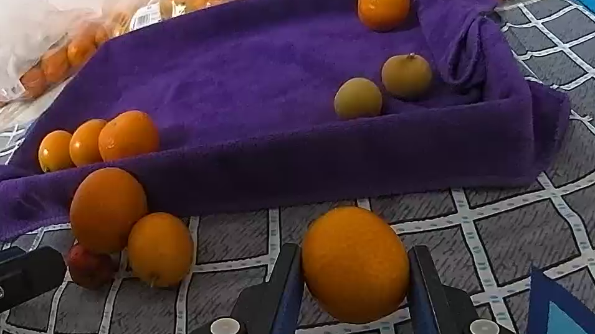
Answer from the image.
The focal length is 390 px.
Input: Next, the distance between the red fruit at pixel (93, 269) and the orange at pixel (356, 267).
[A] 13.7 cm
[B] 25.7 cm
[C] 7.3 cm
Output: A
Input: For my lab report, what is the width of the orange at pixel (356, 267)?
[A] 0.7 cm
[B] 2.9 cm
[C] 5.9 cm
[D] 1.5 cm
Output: B
